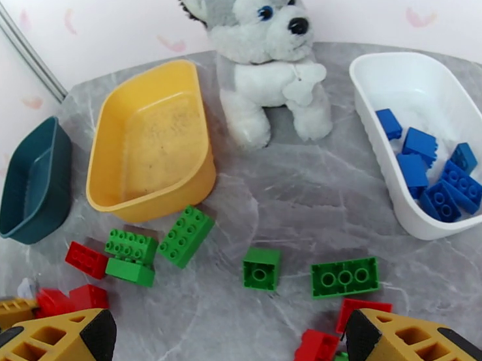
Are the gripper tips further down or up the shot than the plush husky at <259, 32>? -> Down
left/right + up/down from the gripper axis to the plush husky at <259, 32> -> Right: 25 mm, up: 112 mm
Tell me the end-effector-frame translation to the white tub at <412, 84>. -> Right: 266 mm, up: 85 mm, forward: 285 mm
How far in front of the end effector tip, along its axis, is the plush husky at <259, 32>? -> 185 mm
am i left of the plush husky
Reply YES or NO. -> YES
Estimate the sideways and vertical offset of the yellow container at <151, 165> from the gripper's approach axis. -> Left: 109 mm, down: 53 mm
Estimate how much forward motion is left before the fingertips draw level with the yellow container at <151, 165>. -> 294 mm
